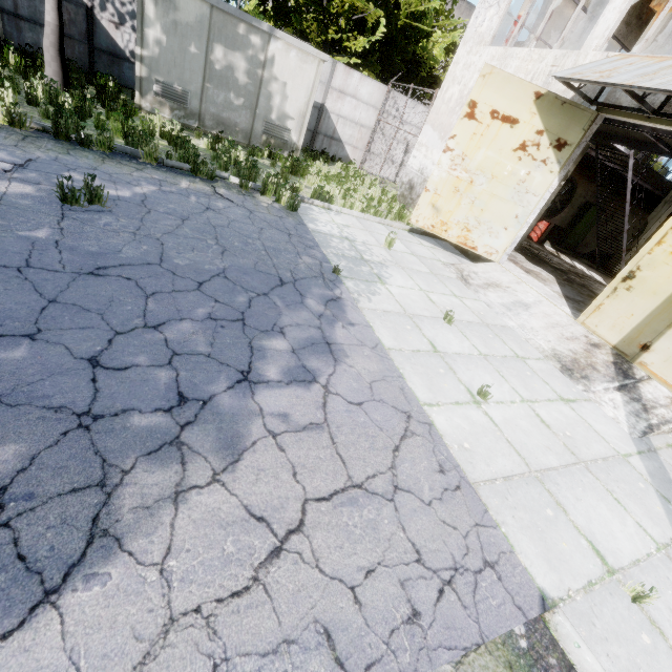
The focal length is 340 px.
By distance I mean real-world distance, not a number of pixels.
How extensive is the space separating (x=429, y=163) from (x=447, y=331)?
9.38 metres

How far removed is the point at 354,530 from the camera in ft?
8.28

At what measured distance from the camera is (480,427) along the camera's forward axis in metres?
4.05

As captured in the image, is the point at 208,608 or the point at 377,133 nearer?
the point at 208,608

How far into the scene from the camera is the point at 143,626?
5.71 ft

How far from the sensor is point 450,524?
9.38 feet

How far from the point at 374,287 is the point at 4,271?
4970mm

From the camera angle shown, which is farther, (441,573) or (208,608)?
(441,573)

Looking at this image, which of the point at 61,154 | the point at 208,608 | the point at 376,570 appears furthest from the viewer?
the point at 61,154

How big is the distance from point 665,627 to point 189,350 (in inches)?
190

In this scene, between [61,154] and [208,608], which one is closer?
[208,608]

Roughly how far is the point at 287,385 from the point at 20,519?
2.09 meters

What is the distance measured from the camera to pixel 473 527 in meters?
2.91

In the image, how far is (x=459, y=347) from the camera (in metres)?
5.56

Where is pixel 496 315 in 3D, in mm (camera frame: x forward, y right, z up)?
(7418, 3535, 452)

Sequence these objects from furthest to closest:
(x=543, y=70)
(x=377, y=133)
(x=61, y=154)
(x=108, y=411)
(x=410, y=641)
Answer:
(x=377, y=133) → (x=543, y=70) → (x=61, y=154) → (x=108, y=411) → (x=410, y=641)

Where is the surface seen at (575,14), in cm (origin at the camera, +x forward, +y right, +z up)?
(844, 602, 808)

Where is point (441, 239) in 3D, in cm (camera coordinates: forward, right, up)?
(1143, 359, 327)

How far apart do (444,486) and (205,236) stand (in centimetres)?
493

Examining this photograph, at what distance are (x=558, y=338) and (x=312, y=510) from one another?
6799mm

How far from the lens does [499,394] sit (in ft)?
15.8

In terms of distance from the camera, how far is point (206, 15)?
9.73m

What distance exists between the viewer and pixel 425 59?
18.2m
